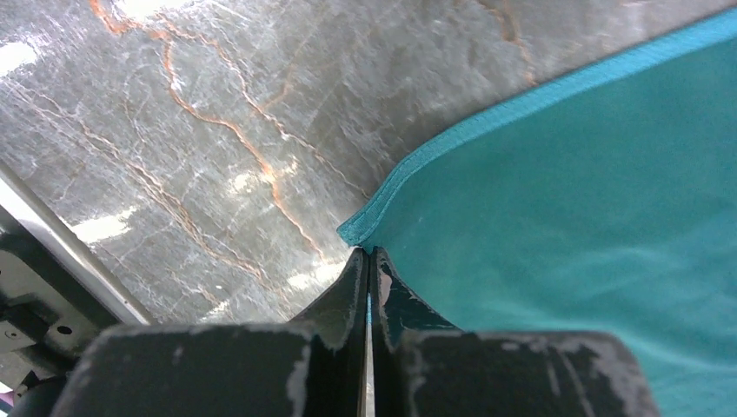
Which sits closer to the camera, pixel (6, 115) or pixel (707, 228), in this frame? Tell me briefly. Pixel (6, 115) sits closer.
Which sits closer to the camera, pixel (175, 98) or pixel (551, 145), in this frame? Tell me briefly. Pixel (175, 98) sits closer.
Which sits closer to the camera, pixel (605, 107) or pixel (218, 298), in this frame? Tell me briefly. Pixel (605, 107) sits closer.
